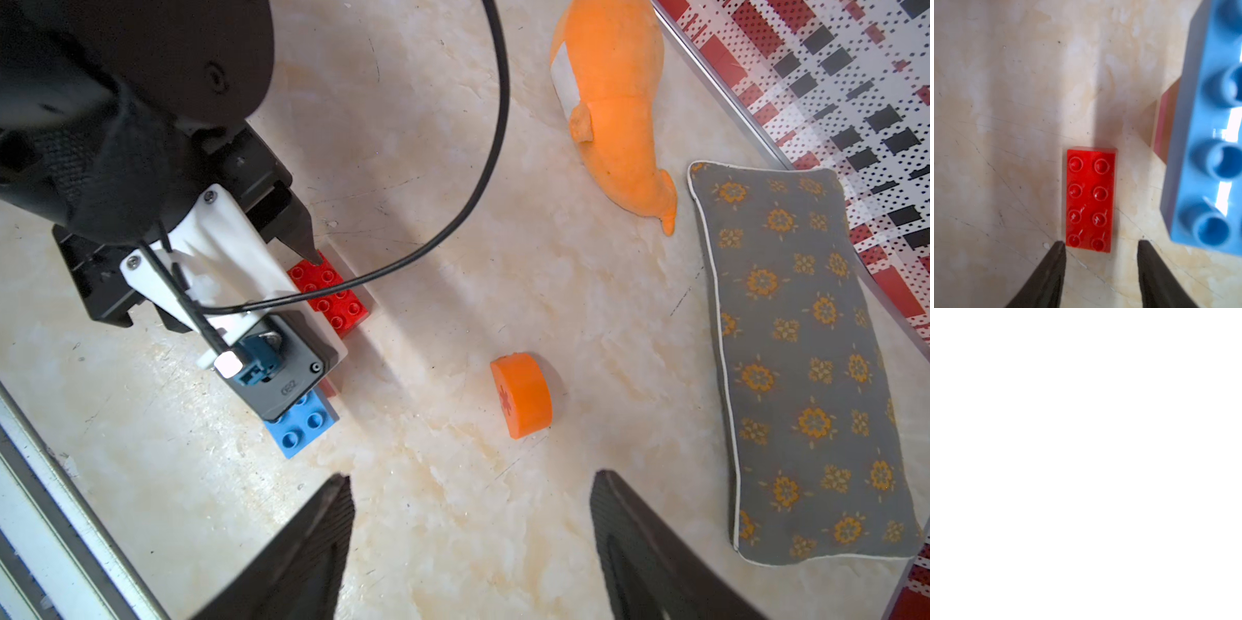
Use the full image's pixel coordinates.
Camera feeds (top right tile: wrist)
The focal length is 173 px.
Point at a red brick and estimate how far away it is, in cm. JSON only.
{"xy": [1088, 200], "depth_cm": 11.3}
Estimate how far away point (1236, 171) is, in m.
0.042
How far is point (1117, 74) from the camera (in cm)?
11.8
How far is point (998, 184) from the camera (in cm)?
14.5
